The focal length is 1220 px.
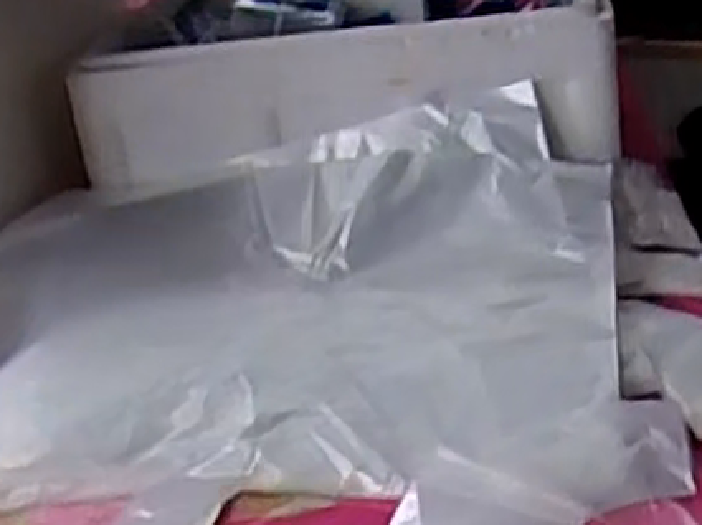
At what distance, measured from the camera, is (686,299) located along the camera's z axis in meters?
0.774

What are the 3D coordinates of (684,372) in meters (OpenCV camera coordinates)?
(0.185, 0.061, 0.675)

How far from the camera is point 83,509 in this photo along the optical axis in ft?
2.098

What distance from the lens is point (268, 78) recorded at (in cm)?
85.5

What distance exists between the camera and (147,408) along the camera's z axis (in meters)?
0.665

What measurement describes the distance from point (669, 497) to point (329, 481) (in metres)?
0.169

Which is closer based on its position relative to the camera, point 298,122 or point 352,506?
point 352,506

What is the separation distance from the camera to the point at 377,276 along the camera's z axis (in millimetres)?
773

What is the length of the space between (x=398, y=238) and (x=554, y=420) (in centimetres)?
21.0

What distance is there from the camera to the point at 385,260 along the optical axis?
78.6 centimetres

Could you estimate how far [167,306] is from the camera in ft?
2.442

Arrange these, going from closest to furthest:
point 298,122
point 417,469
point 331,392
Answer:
point 417,469 < point 331,392 < point 298,122

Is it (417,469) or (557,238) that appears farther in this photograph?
(557,238)

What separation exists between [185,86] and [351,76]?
0.123 m

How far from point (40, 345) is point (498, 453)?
0.916 feet

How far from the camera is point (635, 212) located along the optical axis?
2.725ft

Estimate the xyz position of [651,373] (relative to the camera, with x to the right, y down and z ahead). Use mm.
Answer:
(166, 62, 672)

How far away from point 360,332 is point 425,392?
6.6cm

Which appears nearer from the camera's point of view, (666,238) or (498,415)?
(498,415)

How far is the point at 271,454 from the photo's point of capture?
2.089 ft

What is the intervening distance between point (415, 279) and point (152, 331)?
0.545 ft

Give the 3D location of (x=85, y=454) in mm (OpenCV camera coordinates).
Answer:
(-141, 102, 645)

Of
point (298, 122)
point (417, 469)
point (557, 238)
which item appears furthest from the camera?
point (298, 122)
